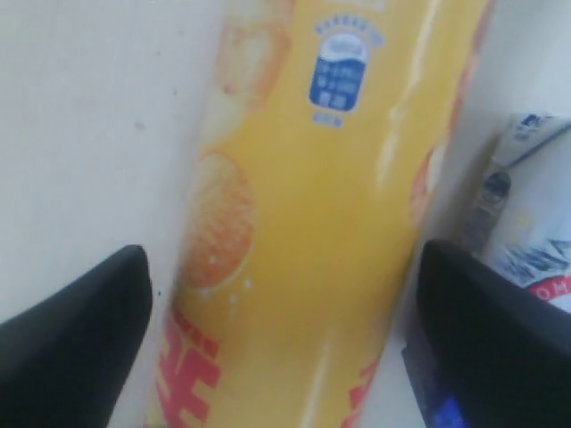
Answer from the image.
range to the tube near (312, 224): 9.7 centimeters
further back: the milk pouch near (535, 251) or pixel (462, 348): The milk pouch near (535, 251)
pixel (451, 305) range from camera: 9.9 centimeters
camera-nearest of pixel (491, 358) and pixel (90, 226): Pixel (491, 358)
